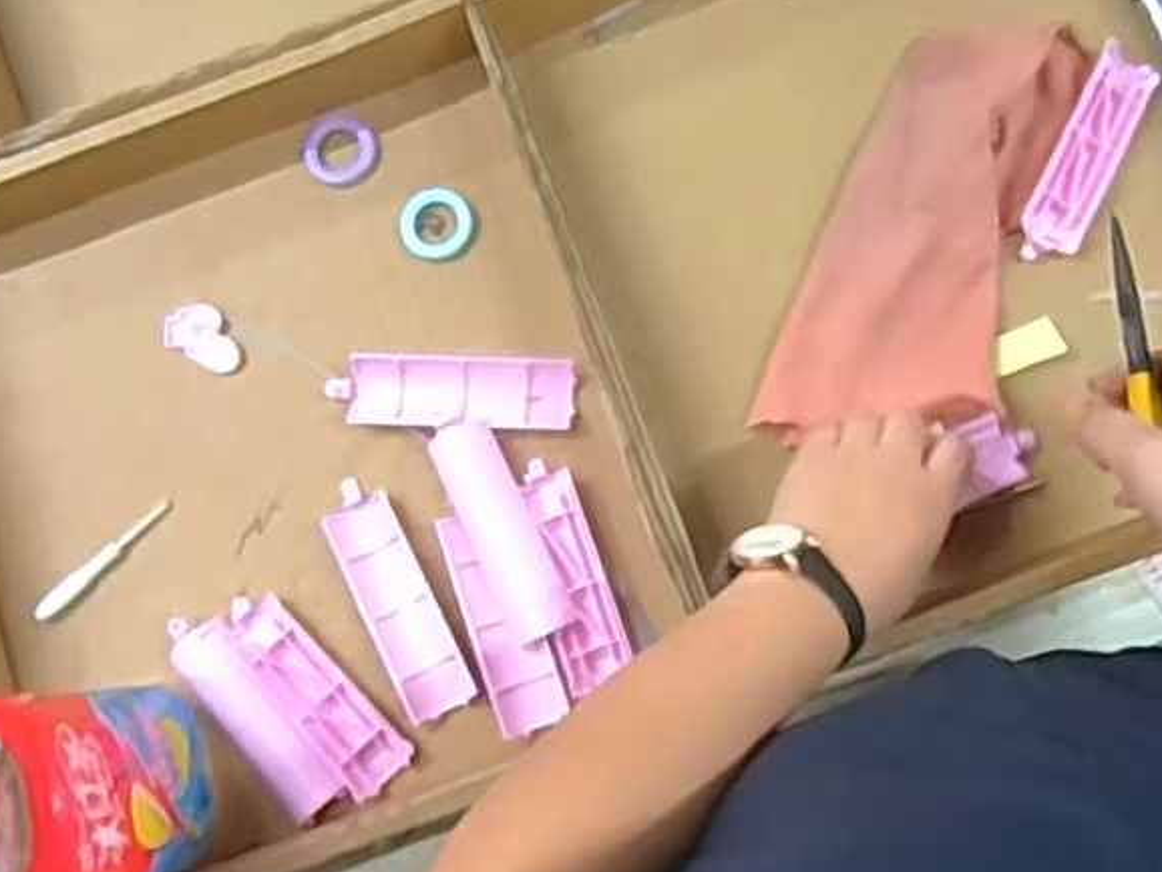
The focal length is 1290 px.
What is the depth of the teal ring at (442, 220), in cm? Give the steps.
Edges: (396, 225), (478, 225)
Physical size parallel to the image plane: about 4.3 cm
Apparent size = 478 - 396 = 82 px
Depth = focal length * physical size / apparent size = 1290 * 4.3 / 82 = 67.6 cm
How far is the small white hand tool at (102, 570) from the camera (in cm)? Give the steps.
Edges: (36, 623), (171, 502)
Physical size parallel to the image plane: about 9.2 cm
Apparent size = sqrt((171 - 36)^2 + (623 - 502)^2) = 181 px
Depth = focal length * physical size / apparent size = 1290 * 9.2 / 181 = 65.6 cm
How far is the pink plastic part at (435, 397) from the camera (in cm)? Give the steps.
Edges: (325, 391), (577, 397)
Physical size parallel to the image plane: about 12.8 cm
Apparent size = sqrt((577 - 325)^2 + (397 - 391)^2) = 252 px
Depth = focal length * physical size / apparent size = 1290 * 12.8 / 252 = 65.5 cm
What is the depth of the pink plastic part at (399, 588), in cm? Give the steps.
Edges: (341, 484), (447, 717)
Physical size parallel to the image plane: about 12.7 cm
Apparent size = sqrt((447 - 341)^2 + (717 - 484)^2) = 256 px
Depth = focal length * physical size / apparent size = 1290 * 12.7 / 256 = 64.0 cm
